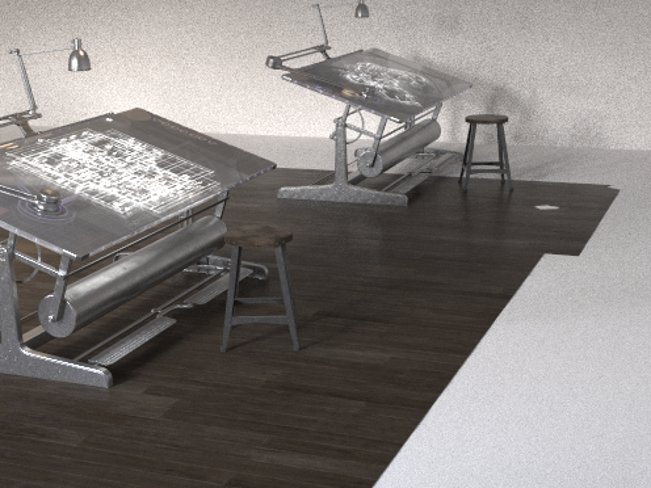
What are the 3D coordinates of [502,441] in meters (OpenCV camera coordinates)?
(0.66, 0.74, 4.35)

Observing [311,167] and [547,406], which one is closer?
[547,406]

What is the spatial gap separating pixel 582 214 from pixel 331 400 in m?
3.65

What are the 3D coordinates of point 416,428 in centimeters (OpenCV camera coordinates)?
(35, 71, 448)

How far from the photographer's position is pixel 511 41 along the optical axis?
1032cm

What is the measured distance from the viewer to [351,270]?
6622 mm

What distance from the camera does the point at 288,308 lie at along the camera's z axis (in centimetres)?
532

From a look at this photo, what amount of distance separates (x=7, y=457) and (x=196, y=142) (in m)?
2.60

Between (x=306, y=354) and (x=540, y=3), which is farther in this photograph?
(x=540, y=3)

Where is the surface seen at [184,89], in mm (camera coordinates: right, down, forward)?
(-1404, -1529, 11542)

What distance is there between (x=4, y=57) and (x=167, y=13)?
2.01 m

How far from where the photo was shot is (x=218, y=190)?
19.0 ft

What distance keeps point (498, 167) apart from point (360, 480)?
229 inches

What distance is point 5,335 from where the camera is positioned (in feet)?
16.5

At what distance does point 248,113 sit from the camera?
11357 mm

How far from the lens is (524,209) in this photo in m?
8.06

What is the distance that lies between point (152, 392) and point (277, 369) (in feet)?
1.91

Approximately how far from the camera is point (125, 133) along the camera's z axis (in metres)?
6.20

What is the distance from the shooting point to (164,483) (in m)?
4.03

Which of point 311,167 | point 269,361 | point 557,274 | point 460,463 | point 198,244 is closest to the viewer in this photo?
point 460,463

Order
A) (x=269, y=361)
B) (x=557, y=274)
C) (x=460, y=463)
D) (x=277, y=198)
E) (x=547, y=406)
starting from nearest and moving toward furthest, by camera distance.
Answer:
1. (x=460, y=463)
2. (x=547, y=406)
3. (x=269, y=361)
4. (x=557, y=274)
5. (x=277, y=198)

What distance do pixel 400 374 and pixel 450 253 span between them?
6.64 feet

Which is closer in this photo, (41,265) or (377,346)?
(41,265)
